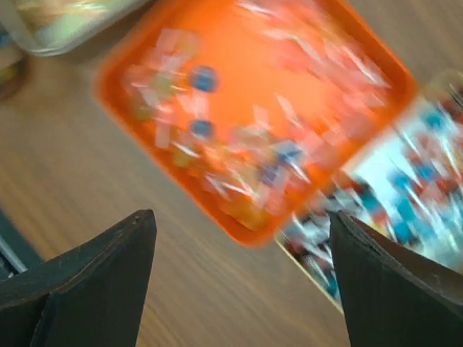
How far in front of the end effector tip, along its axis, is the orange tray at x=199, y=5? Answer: 9.9 inches along the approach axis.
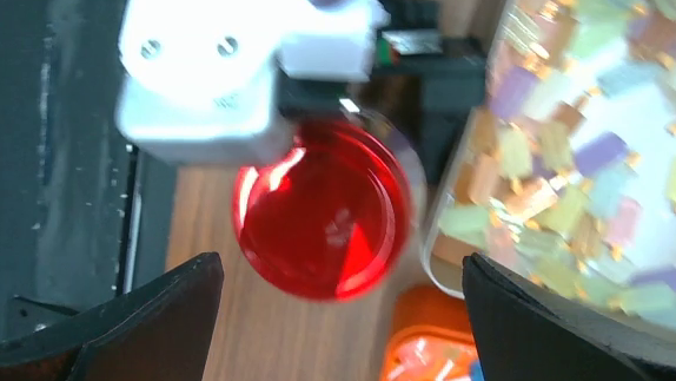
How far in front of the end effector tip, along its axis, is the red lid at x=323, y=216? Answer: 0.6 inches along the approach axis.
